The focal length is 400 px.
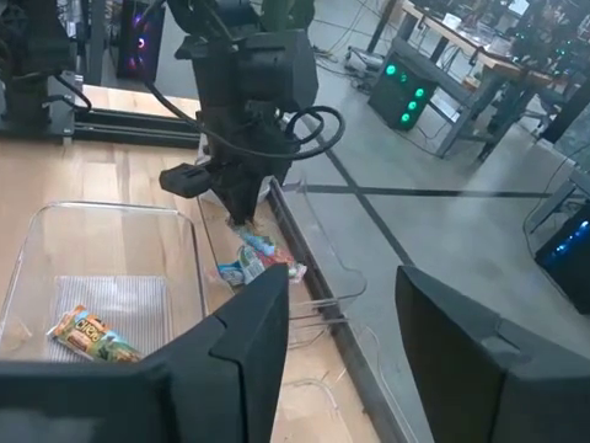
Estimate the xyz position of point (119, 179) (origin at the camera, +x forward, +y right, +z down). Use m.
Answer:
(0.643, -0.282, -0.069)

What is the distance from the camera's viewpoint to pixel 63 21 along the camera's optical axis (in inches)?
22.51

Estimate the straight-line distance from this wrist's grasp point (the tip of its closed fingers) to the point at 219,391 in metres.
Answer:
0.062

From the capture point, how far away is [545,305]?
246.2cm

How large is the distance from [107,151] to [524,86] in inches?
161.62

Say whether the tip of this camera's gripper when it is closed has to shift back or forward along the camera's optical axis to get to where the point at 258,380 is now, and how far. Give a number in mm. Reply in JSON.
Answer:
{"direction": "back", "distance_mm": 37}

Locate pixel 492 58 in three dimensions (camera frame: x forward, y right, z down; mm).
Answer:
(3354, 1705, -1408)

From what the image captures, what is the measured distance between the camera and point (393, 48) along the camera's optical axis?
157.85 inches

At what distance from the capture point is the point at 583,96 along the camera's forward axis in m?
4.438

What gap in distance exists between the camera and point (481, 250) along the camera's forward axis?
2726mm

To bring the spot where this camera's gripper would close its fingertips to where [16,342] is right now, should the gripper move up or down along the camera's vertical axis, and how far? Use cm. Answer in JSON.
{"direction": "down", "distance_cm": 10.4}

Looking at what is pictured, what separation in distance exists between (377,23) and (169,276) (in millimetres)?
5527

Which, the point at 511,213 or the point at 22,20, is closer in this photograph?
the point at 22,20

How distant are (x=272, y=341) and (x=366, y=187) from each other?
2863 mm

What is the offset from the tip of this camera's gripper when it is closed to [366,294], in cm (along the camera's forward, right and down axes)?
(189.0, 35.1, 35.1)

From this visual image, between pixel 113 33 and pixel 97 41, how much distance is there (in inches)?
26.94

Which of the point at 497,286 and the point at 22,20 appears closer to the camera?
the point at 22,20

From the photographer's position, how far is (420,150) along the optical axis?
12.551 ft

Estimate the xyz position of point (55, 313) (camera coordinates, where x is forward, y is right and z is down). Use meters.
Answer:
(0.442, -0.265, 0.102)

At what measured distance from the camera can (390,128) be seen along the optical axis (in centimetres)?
402.2

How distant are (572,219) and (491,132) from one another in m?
1.582

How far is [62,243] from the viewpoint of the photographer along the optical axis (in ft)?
1.692

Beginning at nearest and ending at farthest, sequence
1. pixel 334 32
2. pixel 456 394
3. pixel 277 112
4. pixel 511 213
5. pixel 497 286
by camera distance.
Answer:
pixel 456 394 < pixel 277 112 < pixel 497 286 < pixel 511 213 < pixel 334 32

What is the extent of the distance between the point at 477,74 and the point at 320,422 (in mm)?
3951

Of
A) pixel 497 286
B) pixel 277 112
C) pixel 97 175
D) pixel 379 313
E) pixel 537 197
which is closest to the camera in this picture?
pixel 277 112

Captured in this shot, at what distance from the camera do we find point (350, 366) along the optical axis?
0.511 m

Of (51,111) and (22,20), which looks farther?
(51,111)
